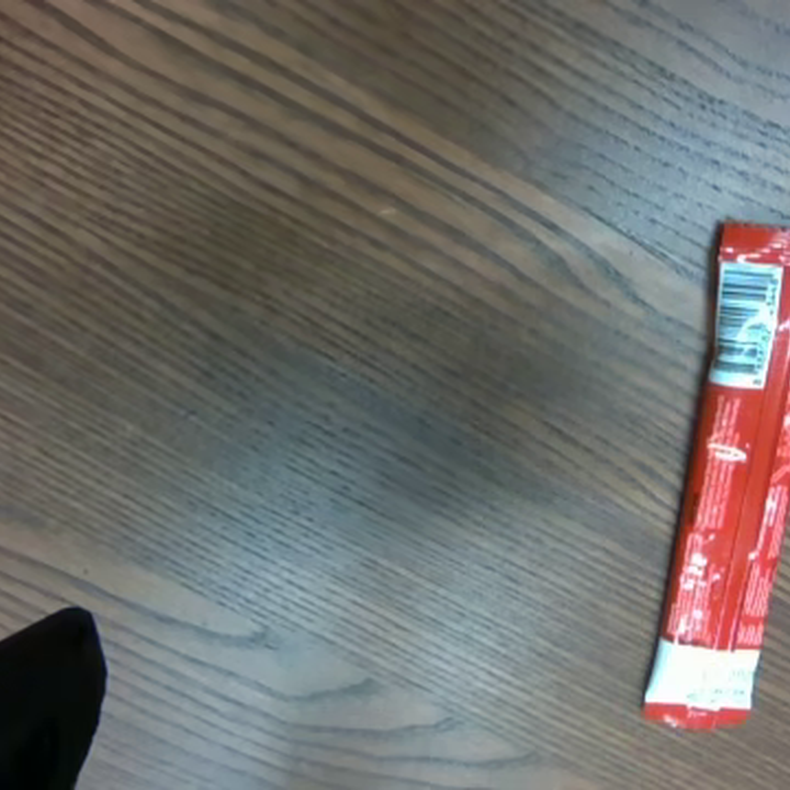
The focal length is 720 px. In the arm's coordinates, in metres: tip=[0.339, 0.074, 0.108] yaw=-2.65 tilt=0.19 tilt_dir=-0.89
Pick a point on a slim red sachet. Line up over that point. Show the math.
Slim red sachet: at (784, 266)
Spot straight below the gripper: (480, 404)
Gap right in the picture ≈ 0.080 m
Gap up in the picture ≈ 0.041 m
Picture right, in the arm's axes = (cos(yaw), sin(yaw)) = (cos(-2.65), sin(-2.65)) = (-0.882, -0.472)
Picture up, in the arm's axes = (-sin(yaw), cos(yaw)) = (0.472, -0.882)
Move = gap right × picture right + gap up × picture up = 0.080 × (-0.882, -0.472) + 0.041 × (0.472, -0.882) = (-0.051, -0.074) m
Goal = tip + move = (0.339, 0.074) + (-0.051, -0.074) = (0.288, 0.000) m
Distance to move = √((-0.051)² + (-0.074)²) = 0.090 m
Lined up before the move (within 0.02 m)? 0.090 ≥ 0.02, so no
